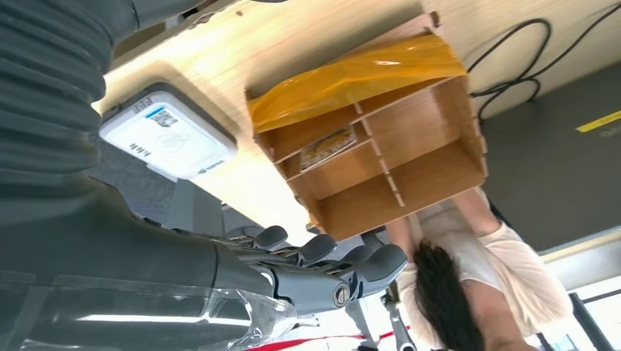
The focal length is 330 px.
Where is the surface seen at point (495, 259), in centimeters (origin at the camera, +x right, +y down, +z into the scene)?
(52.6, 24.1, 92.5)

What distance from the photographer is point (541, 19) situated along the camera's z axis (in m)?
0.350

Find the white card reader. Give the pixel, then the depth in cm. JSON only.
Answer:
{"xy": [168, 131], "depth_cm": 31.2}

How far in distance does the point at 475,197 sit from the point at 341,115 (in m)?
0.770

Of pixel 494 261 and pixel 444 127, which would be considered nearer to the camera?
pixel 444 127

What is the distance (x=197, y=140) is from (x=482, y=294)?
2.826ft

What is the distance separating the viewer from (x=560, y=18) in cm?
35.6

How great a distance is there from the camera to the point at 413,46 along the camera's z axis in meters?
0.284

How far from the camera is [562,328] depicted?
84.8 centimetres

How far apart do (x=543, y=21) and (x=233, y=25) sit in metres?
0.330

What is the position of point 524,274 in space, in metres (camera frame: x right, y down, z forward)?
(0.580, 0.272, 0.880)

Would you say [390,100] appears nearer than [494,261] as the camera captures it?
Yes

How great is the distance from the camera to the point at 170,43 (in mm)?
274

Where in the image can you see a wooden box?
(367,138)

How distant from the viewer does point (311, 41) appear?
30.3 cm

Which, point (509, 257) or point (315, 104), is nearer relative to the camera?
point (315, 104)

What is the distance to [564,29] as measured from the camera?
14.55 inches

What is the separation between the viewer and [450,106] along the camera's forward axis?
1.134 ft
